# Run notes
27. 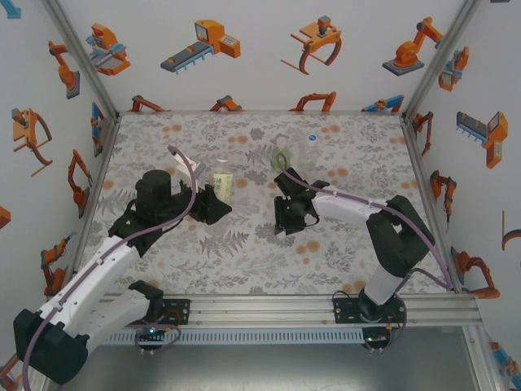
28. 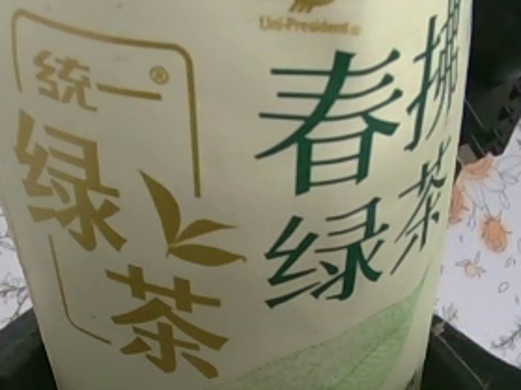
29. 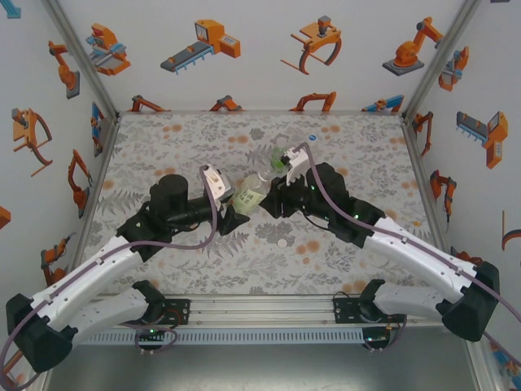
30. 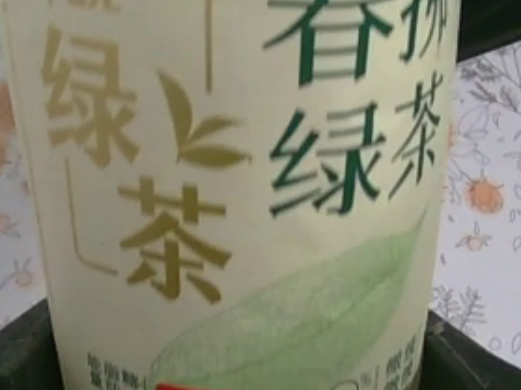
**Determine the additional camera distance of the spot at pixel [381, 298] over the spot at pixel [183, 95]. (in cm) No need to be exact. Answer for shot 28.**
About 2 centimeters.

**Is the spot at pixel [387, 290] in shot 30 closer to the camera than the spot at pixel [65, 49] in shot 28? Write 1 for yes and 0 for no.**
0

